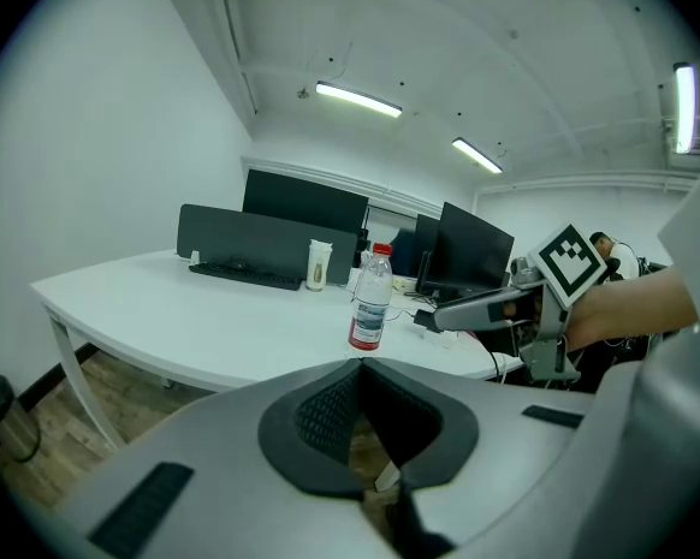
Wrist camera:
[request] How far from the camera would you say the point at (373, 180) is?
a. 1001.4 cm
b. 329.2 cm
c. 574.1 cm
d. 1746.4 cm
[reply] b
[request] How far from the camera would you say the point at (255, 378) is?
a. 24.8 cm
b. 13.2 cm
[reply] a
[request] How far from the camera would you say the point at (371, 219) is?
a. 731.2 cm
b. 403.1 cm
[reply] b
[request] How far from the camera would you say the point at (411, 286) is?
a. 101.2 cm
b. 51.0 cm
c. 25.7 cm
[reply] a
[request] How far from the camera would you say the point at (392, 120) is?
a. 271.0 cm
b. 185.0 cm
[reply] a
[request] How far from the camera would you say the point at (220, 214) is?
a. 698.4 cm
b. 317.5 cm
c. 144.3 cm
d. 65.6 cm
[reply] d
